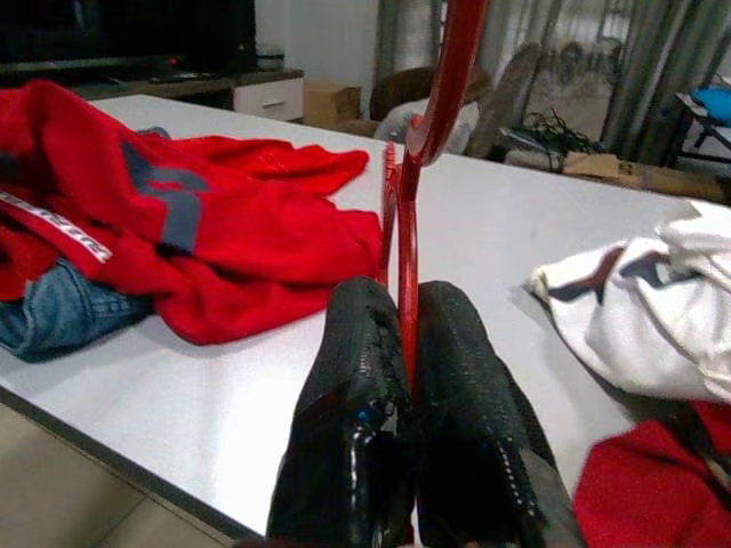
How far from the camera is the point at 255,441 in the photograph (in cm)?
24.0

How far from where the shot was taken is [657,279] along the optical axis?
0.313 meters

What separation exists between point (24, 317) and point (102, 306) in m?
0.040

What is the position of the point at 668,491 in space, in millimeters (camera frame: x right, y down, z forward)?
(145, 104, 220)

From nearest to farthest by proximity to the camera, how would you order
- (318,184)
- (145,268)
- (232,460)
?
(232,460)
(145,268)
(318,184)

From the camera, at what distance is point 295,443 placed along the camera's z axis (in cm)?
6.1

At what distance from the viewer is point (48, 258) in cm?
30.0

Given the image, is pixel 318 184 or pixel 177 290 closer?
pixel 177 290

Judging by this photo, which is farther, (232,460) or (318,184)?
(318,184)

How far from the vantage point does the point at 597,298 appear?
1.132 feet

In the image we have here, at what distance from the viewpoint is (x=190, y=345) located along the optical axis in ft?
0.967

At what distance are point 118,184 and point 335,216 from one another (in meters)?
0.174

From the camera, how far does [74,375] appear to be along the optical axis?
0.873 ft

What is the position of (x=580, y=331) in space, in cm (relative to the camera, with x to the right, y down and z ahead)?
(15.2, 4.3, 32.5)

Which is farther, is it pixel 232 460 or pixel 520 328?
pixel 520 328

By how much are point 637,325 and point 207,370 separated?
0.265 m

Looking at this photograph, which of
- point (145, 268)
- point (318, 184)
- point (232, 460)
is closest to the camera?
point (232, 460)

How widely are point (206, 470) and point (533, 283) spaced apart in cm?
27.9

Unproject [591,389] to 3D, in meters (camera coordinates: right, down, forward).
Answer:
(0.142, 0.074, 0.288)

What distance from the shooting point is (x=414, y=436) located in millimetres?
62

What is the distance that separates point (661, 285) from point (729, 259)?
0.126ft

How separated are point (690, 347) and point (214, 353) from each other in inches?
10.71

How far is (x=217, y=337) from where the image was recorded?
0.298 m
